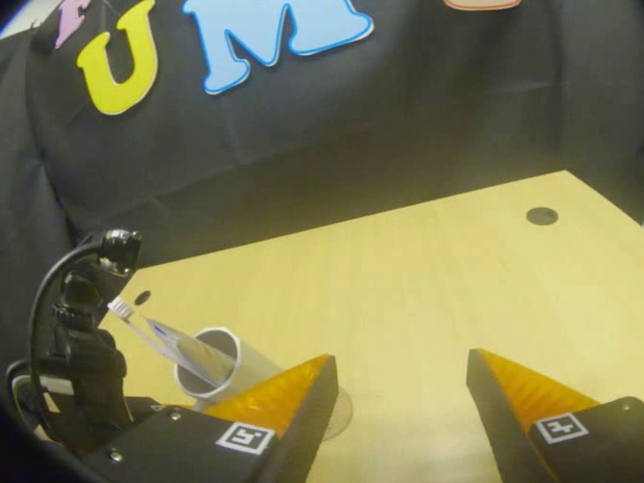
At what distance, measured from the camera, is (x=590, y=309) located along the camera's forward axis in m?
0.24

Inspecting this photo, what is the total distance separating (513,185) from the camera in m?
0.50

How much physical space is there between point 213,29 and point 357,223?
563 millimetres

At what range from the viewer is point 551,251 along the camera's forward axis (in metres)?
0.33

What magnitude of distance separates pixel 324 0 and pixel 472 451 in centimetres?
71.2

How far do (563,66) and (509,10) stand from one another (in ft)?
0.52

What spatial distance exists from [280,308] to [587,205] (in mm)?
548

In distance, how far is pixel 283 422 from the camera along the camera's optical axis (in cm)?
9.1

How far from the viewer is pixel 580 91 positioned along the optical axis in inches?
13.57

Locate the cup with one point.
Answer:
[222,359]

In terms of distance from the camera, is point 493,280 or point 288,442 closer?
point 288,442

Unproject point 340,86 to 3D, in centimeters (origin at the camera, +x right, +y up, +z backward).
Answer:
(1.9, 30.6, -47.2)

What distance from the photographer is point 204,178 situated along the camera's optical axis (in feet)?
2.16

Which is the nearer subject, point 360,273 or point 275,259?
point 360,273

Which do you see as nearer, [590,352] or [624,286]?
[590,352]

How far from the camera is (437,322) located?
12.98 inches

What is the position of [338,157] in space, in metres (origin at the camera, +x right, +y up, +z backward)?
(0.027, 0.180, -0.560)

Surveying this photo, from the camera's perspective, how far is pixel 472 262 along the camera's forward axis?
0.39 meters
